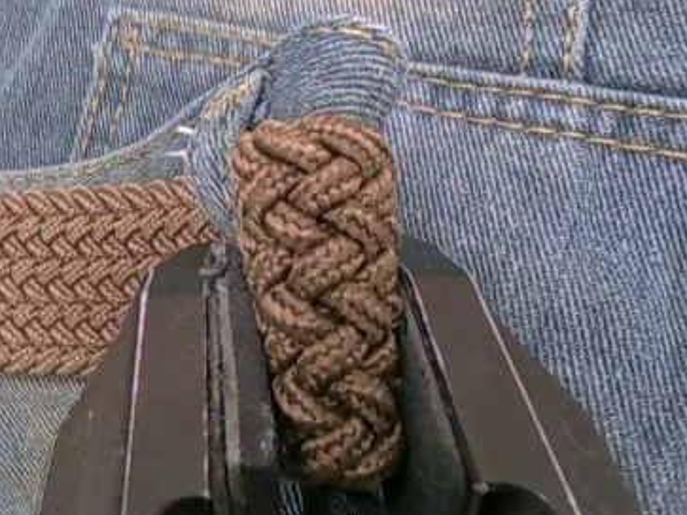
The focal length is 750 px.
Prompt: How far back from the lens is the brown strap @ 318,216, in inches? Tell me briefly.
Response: Along the camera's viewing axis, the brown strap @ 318,216 is 3.0 inches out.

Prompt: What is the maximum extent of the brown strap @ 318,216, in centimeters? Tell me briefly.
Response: The real-world length of the brown strap @ 318,216 comes to approximately 3.6 centimeters.

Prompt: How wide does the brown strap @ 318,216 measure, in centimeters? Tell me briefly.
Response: A gripper closing on the brown strap @ 318,216 needs an opening of about 1.4 centimeters.

